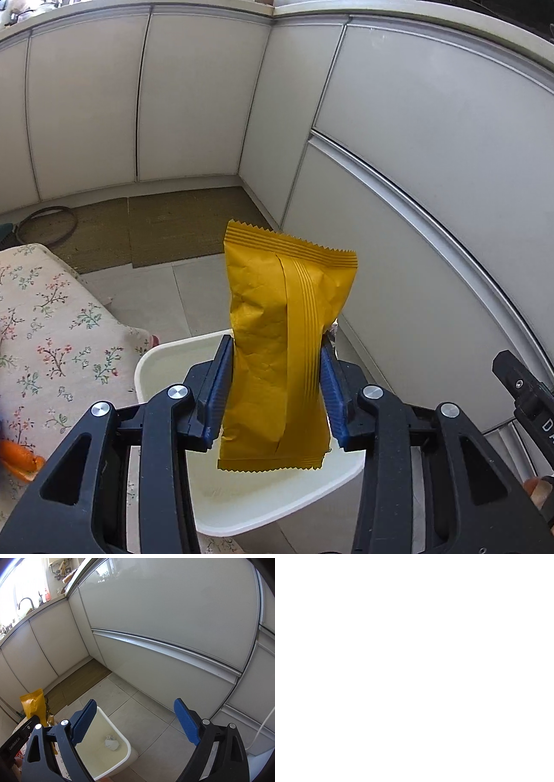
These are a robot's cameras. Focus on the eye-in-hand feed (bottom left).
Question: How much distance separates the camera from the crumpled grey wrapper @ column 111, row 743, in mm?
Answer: 398 mm.

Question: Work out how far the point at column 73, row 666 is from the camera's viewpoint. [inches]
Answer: 37.9 in.

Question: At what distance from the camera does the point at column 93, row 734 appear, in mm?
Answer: 376 mm.

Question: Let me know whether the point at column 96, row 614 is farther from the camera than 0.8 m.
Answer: Nope.

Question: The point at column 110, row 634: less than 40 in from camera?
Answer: Yep.

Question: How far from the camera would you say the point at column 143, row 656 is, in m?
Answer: 0.365 m.

